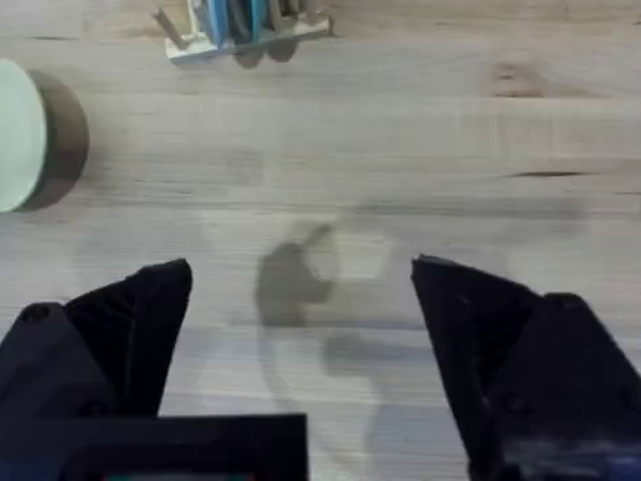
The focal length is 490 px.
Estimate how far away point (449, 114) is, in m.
0.373
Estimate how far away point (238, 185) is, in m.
0.384
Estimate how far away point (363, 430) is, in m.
0.376
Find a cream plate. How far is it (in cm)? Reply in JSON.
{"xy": [0, 107], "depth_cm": 38.1}
